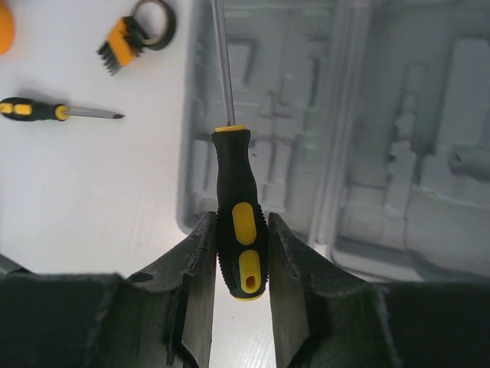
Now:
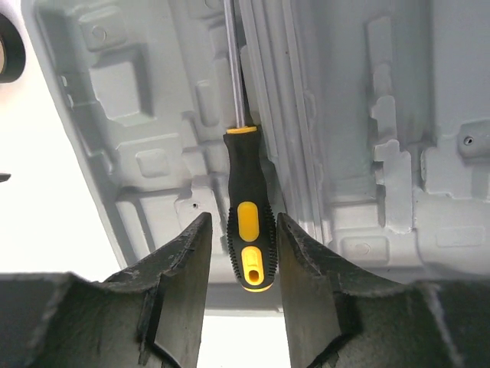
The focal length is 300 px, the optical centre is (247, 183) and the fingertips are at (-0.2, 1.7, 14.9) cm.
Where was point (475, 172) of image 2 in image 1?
[457, 180]
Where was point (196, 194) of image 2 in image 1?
[260, 146]
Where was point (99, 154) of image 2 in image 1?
[198, 103]
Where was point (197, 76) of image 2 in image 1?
[287, 70]
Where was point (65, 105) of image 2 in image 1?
[193, 62]
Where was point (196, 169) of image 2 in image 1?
[263, 132]
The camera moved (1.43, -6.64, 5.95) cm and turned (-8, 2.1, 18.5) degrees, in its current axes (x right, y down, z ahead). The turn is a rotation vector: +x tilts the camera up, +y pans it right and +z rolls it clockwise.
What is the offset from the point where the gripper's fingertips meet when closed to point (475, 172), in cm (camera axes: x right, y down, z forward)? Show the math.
In image 1: (457, 180)
Lens distortion: small
Without the rotation = (457, 180) rotated by (8, -2.1, -18.5) degrees = (428, 74)
Shift in y = 74 - 172 = -98 px
Pixels from centre = 74 - 183 = -109 px
Depth = (focal length × move down - pixels from centre × move ahead) / shift = (300 × (-6.64) - (-109) × 5.95) / (-98) = (-1992 - (-648.55)) / (-98) = -1343.45 / (-98) = 13.7 cm
Right of the camera ≈ 10.6 cm
Down from the camera ≈ -0.5 cm
Offset = (right, down, depth) - fingertips = (10.6, -0.5, 13.7) - (-0.2, 1.7, 14.9) = (10.8, -2.2, -1.2) cm
Between the fingers? no
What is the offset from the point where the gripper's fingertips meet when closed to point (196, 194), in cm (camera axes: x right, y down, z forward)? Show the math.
In image 1: (260, 146)
Lens distortion: small
Without the rotation = (260, 146) rotated by (8, -2.1, -18.5) degrees = (230, 103)
Shift in y = 103 - 194 = -91 px
Pixels from centre = 103 - 183 = -80 px
Depth = (focal length × move down - pixels from centre × move ahead) / shift = (300 × (-6.64) - (-80) × 5.95) / (-91) = (-1992 - (-476)) / (-91) = -1516 / (-91) = 16.7 cm
Right of the camera = (x - centre x) × depth / focal length = (196 - 247) × 16.7 / 300 = -2.8 cm
Down from the camera = (y - centre y) × depth / focal length = (194 - 183) × 16.7 / 300 = 0.6 cm
Offset = (right, down, depth) - fingertips = (-2.8, 0.6, 16.7) - (-0.2, 1.7, 14.9) = (-2.6, -1.1, 1.8) cm
Between the fingers? no
